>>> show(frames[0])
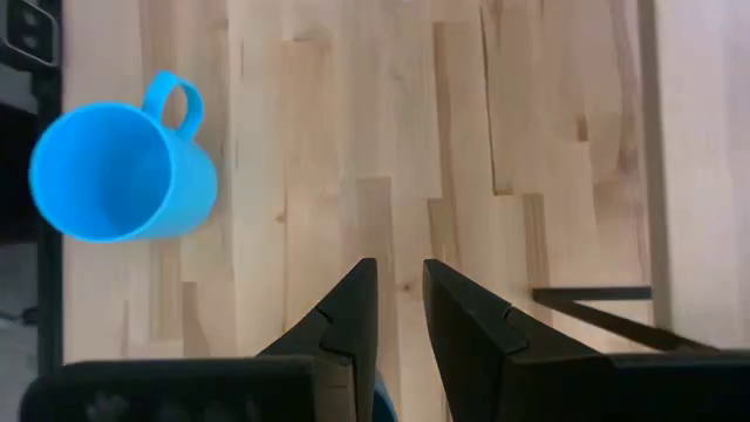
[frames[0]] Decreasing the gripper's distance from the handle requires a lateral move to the left.
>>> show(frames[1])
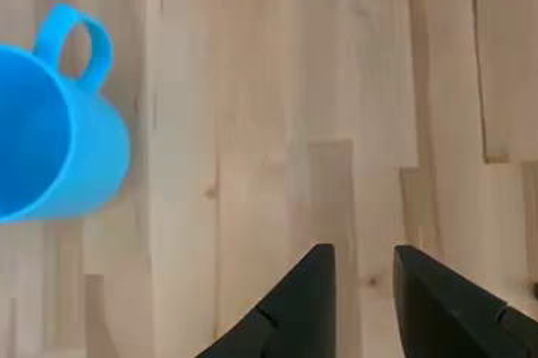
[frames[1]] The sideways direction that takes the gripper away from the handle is right.
